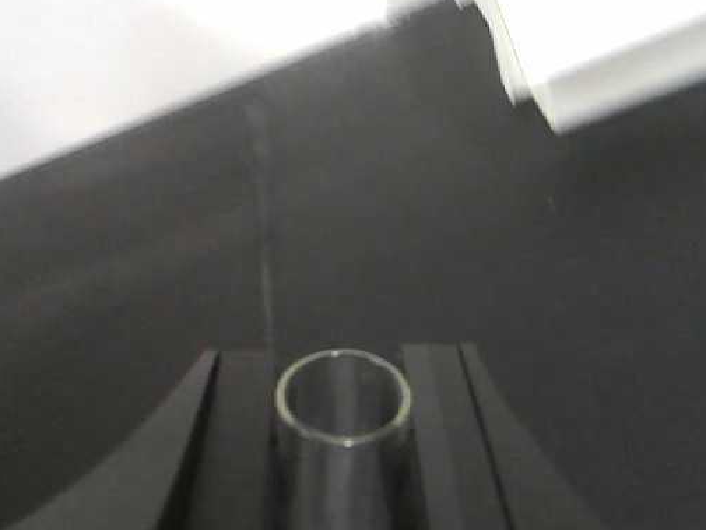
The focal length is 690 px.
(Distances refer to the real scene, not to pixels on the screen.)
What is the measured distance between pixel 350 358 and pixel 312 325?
255 mm

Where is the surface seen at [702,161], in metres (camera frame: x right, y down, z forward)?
(0.170, -0.051, 0.341)

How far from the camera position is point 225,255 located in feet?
1.41

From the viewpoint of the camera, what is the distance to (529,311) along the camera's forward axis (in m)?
0.32

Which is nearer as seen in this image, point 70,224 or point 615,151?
point 615,151

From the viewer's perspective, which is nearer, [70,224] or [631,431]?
[631,431]

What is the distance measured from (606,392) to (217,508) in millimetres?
229

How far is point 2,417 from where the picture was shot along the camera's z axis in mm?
405

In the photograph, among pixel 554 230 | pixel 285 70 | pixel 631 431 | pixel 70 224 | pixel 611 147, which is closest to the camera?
pixel 631 431

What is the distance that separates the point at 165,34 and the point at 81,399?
0.30 meters

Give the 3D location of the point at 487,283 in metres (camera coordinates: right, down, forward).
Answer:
(0.065, 0.009, 0.340)

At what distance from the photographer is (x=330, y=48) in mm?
561

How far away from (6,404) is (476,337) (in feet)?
0.91

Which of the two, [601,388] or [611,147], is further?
[611,147]

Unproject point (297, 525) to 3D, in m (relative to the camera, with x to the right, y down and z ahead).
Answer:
(-0.007, 0.034, 0.094)

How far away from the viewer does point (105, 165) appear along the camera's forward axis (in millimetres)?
567

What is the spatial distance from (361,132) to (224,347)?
0.18m

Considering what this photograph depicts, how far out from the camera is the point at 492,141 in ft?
1.34

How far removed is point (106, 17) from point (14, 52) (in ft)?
0.26

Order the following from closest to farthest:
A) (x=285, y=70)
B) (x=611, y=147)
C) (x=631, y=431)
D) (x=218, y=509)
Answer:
(x=218, y=509), (x=631, y=431), (x=611, y=147), (x=285, y=70)

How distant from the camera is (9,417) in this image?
0.40 metres

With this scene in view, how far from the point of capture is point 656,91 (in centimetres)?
38.4

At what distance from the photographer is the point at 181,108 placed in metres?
0.59
